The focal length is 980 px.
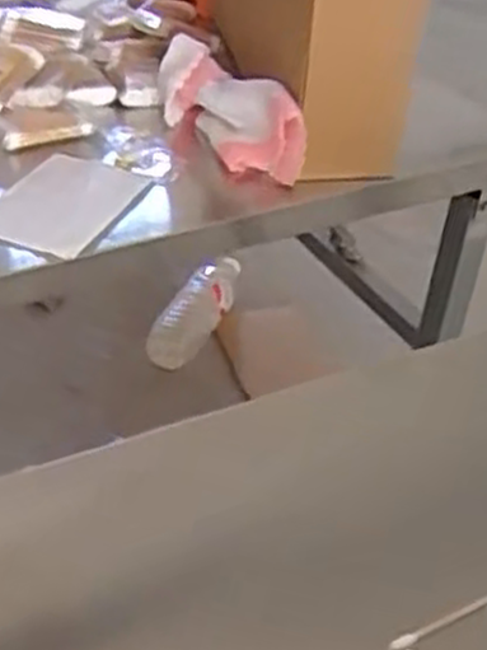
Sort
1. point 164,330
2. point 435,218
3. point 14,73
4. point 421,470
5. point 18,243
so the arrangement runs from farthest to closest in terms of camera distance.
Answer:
point 421,470
point 435,218
point 164,330
point 14,73
point 18,243

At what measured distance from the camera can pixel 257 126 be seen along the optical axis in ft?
2.56

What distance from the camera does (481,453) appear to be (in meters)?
1.86

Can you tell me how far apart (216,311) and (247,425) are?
62.3 centimetres

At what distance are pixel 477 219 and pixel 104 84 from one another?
35.5 centimetres

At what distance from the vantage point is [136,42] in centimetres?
92.0

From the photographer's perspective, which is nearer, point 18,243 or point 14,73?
point 18,243

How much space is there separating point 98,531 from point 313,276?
0.94 meters

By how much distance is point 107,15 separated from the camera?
94.2 centimetres

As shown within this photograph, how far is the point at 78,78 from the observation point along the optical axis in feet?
2.81

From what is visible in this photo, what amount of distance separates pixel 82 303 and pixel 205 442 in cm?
66.8

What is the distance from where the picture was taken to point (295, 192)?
765 millimetres

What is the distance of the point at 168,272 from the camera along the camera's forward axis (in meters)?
1.41

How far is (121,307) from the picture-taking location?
1.37 meters

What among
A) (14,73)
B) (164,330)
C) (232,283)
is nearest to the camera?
(14,73)

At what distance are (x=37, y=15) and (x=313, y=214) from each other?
327 millimetres

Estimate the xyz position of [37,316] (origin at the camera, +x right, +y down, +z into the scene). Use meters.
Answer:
(-0.288, -0.013, 1.347)

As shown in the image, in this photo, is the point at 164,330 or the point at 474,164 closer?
the point at 474,164

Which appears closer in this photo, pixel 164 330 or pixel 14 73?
pixel 14 73

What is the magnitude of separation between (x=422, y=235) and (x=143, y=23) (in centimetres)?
81.6

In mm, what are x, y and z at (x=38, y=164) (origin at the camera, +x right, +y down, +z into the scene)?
(-169, -132, 797)

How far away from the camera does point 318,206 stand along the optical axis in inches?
30.73

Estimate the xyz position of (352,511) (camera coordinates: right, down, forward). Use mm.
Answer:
(208, 361, 1905)
